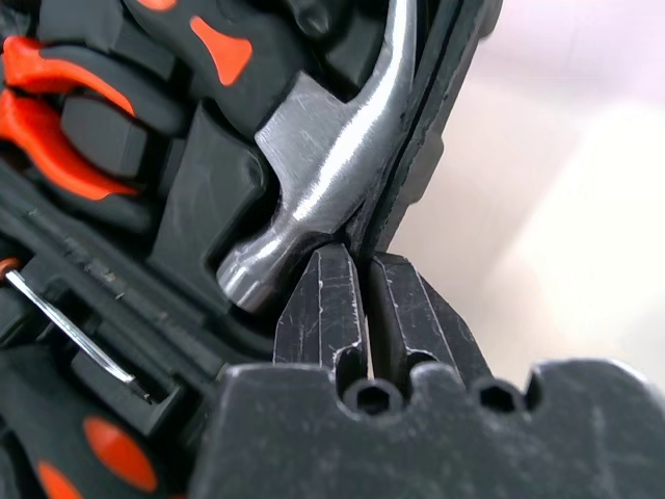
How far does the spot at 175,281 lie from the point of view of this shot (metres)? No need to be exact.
0.10 m.

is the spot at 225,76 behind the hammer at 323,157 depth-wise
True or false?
True.

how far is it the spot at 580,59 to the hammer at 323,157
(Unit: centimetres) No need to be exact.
17 cm.

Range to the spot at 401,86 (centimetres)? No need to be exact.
8 cm.

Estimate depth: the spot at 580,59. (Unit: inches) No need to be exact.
8 in.

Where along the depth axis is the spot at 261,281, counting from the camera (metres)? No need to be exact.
0.09 m.

